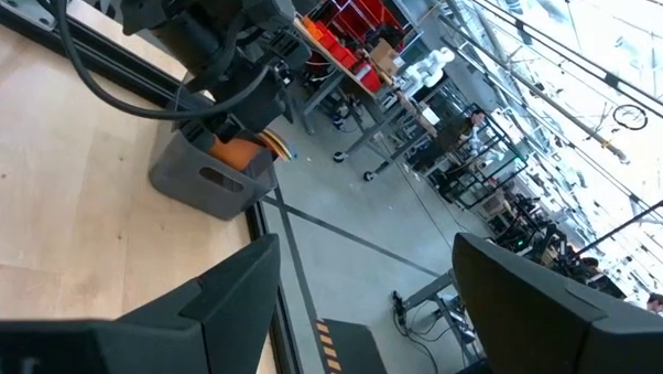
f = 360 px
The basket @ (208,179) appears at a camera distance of 0.41 m.
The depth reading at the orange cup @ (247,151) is 0.45 m.
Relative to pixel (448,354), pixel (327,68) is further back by 0.95 m.
